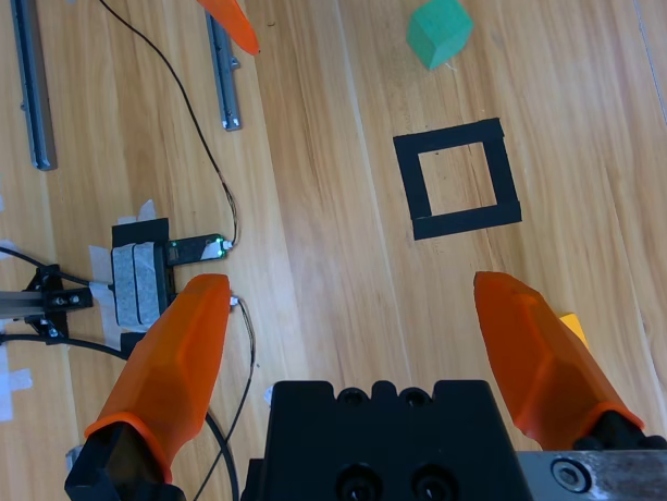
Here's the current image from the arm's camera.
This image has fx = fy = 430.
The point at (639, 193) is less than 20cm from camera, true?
No.
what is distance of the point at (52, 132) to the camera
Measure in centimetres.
42.6cm.
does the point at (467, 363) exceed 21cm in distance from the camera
Yes.
